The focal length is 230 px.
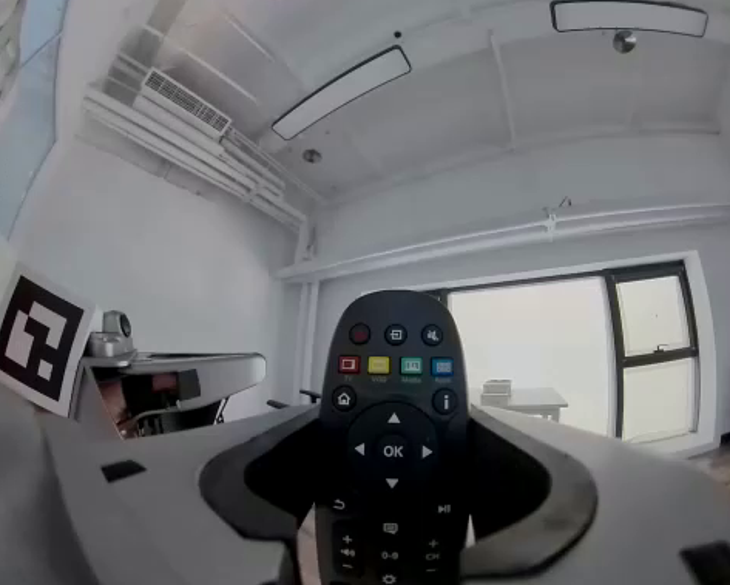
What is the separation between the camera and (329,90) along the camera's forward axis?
53.19 inches

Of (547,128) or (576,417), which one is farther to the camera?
(547,128)

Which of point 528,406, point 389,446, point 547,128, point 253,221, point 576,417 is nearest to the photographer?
point 389,446

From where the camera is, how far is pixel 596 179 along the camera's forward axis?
4.514ft

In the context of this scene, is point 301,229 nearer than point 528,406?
No

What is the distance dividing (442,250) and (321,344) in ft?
6.19

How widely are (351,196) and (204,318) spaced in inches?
91.82

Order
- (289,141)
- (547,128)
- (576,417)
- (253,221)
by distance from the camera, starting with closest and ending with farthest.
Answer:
(576,417)
(547,128)
(289,141)
(253,221)

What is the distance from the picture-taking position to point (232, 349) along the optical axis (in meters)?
2.51

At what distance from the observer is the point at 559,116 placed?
1.47m

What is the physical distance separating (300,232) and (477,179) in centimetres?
216.0

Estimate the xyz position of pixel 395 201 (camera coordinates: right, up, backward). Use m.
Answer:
(0.349, 1.080, -2.626)

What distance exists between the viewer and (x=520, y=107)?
5.059 feet

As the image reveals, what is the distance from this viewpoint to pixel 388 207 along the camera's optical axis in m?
2.67

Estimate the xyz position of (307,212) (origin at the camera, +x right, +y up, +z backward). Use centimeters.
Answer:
(-84.7, 116.5, -329.7)

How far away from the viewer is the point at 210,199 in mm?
2410

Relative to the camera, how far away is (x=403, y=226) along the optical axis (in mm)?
2474

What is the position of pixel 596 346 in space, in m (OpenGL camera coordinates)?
(2.098, -0.508, -1.498)

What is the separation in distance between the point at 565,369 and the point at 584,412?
45.7cm

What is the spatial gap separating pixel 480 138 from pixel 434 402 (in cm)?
281.5

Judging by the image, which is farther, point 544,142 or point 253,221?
point 253,221

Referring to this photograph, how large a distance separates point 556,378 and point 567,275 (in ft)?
3.30

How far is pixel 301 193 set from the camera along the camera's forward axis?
10.566 feet
